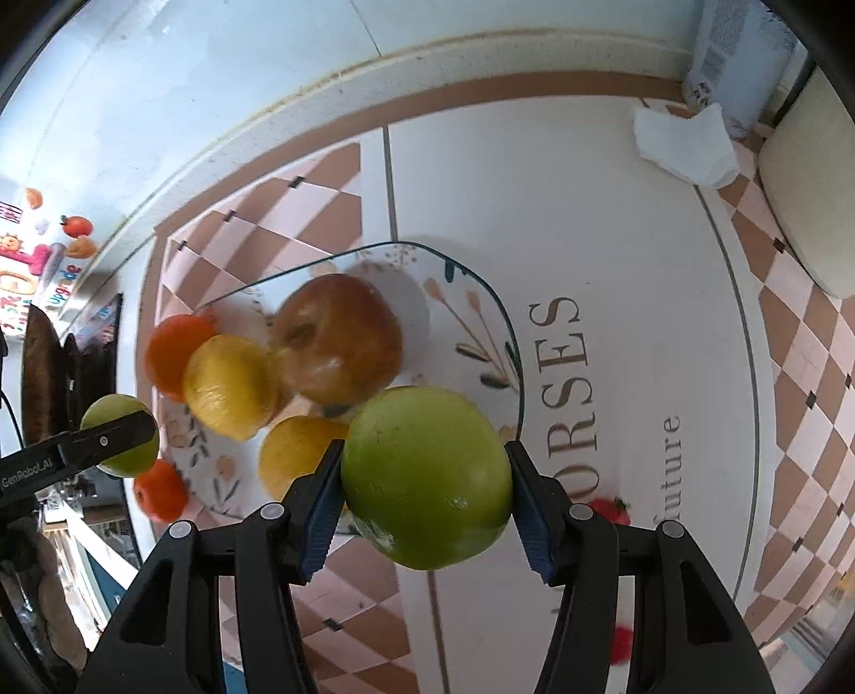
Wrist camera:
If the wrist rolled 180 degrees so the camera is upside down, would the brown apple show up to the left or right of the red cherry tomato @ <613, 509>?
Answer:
Right.
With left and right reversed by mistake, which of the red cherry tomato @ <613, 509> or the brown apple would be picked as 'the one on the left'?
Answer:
The red cherry tomato.
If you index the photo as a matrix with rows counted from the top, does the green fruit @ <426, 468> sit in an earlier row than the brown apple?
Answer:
No.
